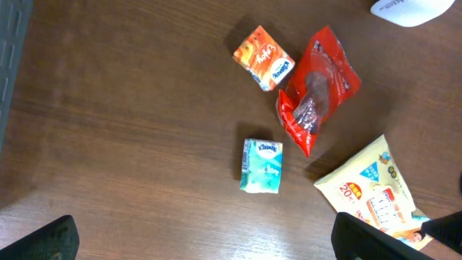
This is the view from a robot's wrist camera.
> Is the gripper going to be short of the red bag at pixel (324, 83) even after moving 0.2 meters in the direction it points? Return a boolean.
True
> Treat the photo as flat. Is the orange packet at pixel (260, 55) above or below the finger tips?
In the photo, the orange packet at pixel (260, 55) is above the finger tips.
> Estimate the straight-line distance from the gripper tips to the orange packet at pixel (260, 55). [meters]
It measures 0.302 meters.
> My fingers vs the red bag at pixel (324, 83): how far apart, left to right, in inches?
My estimate is 6.6 inches to the right.
